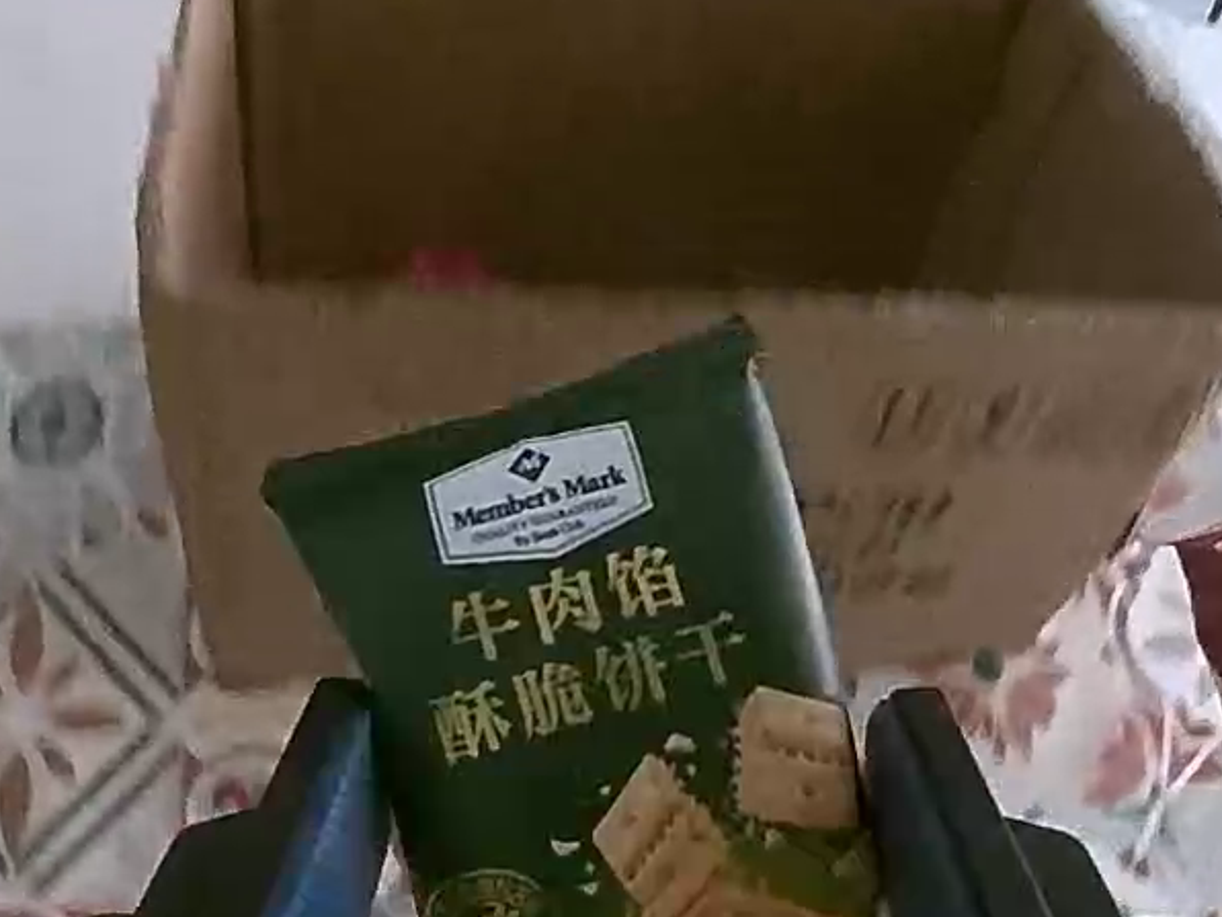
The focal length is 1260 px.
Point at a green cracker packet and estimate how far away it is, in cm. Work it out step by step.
Position in the image: (579, 610)
Endpoints: (412, 873), (849, 734)
Apparent size = sqrt((849 - 412)^2 + (873 - 734)^2) = 459 px
Actual size ≈ 4.1 cm
Distance = focal length * actual size / apparent size = 1260 * 4.1 / 459 = 11.3 cm
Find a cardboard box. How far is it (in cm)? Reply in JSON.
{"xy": [899, 146], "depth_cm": 37.7}
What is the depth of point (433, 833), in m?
0.105
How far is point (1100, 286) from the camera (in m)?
0.317
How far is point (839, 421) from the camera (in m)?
0.245
